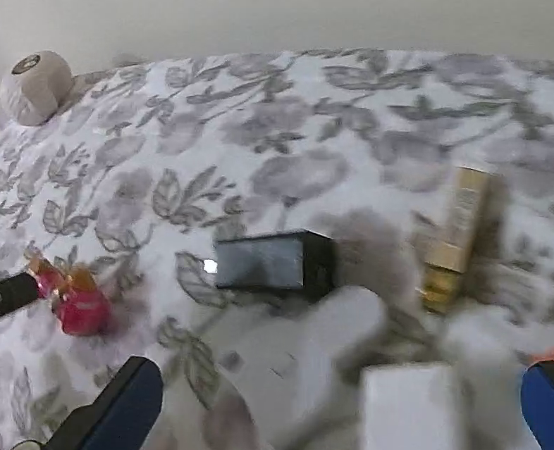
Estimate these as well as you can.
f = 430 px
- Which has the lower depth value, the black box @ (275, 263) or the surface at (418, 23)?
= black box @ (275, 263)
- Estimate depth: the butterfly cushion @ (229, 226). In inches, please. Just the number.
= not visible
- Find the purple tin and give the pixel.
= not visible
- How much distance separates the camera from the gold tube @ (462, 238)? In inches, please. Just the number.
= 7.5
